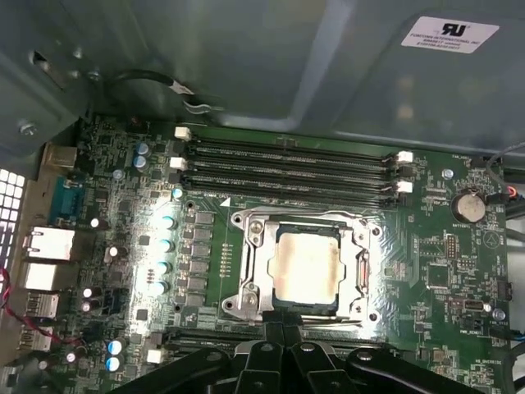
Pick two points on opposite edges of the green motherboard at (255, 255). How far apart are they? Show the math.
True size ≈ 28.4 cm
Edge pixels: (93, 255), (505, 255)
Size in pixels = 505 - 93 = 412 px
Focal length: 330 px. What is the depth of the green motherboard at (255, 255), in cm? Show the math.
Depth = focal length · true size / size in pixels = 330 · 28.4 / 412 = 22.7 cm
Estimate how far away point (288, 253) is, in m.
0.210
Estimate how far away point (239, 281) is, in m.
0.213
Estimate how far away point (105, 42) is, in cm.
15.1
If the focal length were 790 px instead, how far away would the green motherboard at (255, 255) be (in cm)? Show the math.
Depth = focal length · true size / size in pixels = 790 · 28.4 / 412 = 54.5 cm
